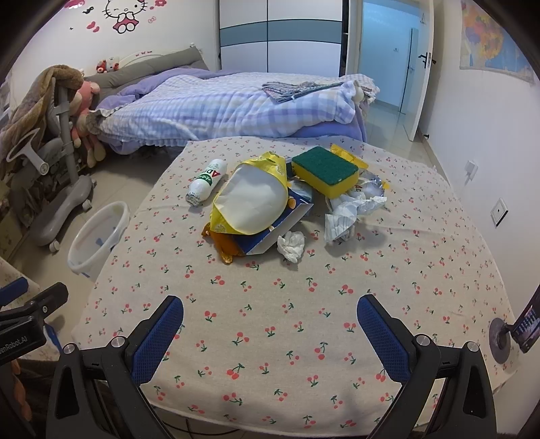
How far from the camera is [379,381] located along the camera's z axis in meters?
0.153

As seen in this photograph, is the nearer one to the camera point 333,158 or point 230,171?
point 333,158

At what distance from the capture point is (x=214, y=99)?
0.586m

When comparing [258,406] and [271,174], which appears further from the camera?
[271,174]

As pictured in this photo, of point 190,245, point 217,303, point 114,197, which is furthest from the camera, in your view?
point 114,197

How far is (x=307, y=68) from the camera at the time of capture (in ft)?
5.748

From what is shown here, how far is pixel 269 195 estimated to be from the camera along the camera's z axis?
0.238m

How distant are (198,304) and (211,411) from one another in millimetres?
122

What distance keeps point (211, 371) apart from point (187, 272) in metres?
0.128

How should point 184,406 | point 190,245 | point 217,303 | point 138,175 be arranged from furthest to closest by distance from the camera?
point 138,175 → point 190,245 → point 217,303 → point 184,406

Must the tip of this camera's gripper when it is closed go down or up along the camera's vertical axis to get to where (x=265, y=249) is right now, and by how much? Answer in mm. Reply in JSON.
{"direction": "up", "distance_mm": 23}

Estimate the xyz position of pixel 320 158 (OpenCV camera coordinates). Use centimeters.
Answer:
(7.1, -11.7, 28.6)

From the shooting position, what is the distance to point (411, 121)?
1.628 meters

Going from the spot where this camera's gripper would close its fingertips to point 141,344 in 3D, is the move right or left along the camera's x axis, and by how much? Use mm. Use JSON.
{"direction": "left", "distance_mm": 53}

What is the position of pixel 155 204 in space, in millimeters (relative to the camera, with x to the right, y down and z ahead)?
(-223, -65, 353)

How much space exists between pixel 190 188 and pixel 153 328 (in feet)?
0.938

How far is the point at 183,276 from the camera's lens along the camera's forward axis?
24.4cm

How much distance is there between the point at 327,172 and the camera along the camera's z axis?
10.38 inches

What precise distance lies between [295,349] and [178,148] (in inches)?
45.86

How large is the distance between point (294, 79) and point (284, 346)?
4.651 feet

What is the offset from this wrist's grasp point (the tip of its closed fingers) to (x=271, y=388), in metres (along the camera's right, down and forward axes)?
(-0.002, 0.104, 0.030)

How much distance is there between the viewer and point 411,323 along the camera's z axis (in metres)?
0.197

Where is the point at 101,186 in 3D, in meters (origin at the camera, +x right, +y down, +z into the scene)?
(-1.129, -0.341, 1.007)

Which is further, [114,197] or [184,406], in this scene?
[114,197]

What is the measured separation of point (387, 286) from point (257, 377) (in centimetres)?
18.9

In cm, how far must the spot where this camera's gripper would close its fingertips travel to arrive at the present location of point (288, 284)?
11.2

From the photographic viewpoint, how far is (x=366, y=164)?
0.338 metres
